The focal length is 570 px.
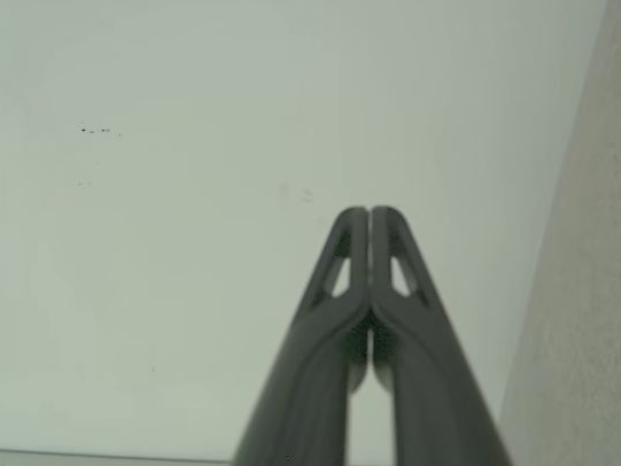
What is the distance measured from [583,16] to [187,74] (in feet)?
1.37

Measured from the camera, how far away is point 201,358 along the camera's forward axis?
86.6 cm

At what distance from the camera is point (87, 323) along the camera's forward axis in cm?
83.4

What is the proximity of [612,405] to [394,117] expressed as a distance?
41.0 centimetres

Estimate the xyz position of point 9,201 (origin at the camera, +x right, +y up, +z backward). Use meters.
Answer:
(-0.372, 0.041, -0.730)

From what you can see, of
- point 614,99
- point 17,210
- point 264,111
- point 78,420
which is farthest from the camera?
point 78,420

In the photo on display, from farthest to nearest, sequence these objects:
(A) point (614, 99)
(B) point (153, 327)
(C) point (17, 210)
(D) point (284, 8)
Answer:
(B) point (153, 327) > (C) point (17, 210) > (D) point (284, 8) > (A) point (614, 99)

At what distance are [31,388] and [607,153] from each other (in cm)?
91.9

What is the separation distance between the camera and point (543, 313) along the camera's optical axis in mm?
396

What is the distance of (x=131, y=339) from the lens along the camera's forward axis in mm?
848

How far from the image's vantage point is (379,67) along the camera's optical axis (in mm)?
584

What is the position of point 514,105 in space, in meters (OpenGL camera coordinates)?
(0.225, 0.141, -0.593)

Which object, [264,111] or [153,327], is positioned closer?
[264,111]

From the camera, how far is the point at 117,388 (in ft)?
2.98

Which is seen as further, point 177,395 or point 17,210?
point 177,395

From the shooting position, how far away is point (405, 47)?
0.56m

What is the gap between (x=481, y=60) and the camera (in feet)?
1.85

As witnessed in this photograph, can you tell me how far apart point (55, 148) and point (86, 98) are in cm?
8.9

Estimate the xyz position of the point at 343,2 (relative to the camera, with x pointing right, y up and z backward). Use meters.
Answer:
(0.033, 0.230, -0.545)

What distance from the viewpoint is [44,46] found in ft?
2.02

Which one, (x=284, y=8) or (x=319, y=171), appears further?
(x=319, y=171)

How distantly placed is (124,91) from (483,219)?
0.46 m

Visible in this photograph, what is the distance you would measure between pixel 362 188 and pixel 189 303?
0.30 meters
